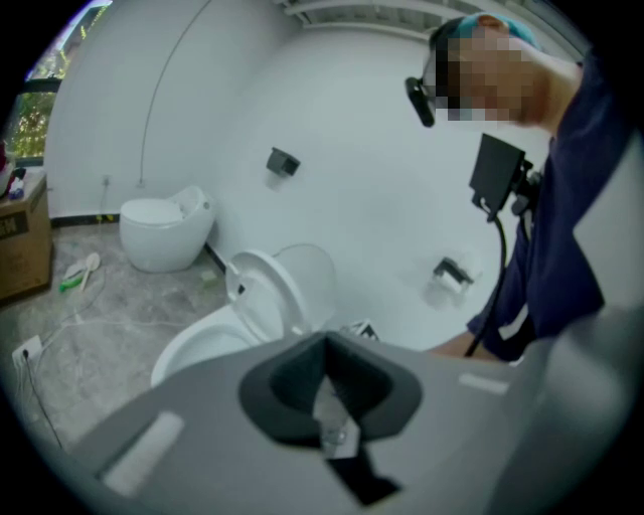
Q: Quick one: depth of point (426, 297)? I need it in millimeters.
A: 698 mm
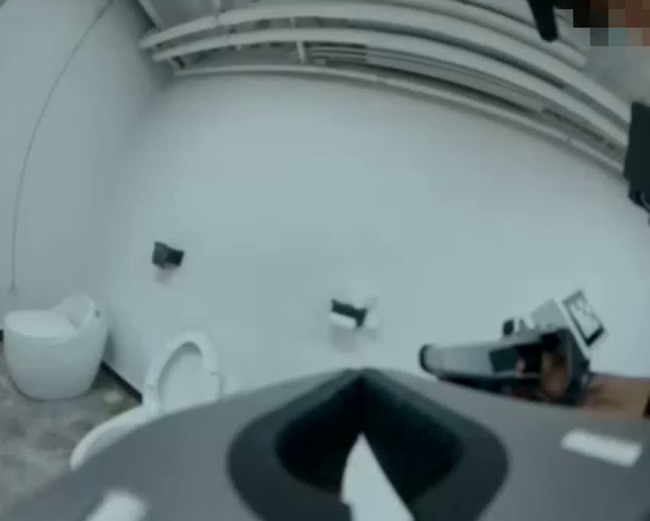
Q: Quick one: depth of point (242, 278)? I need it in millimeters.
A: 1241 mm
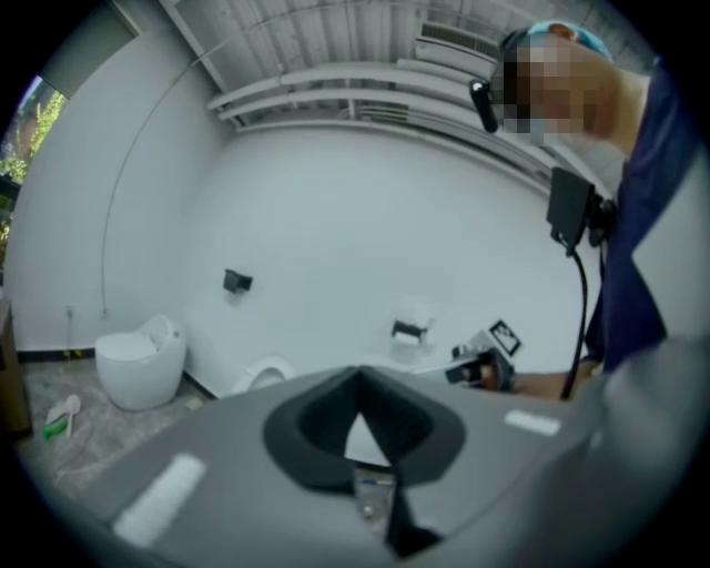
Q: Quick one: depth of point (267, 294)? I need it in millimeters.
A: 1006 mm
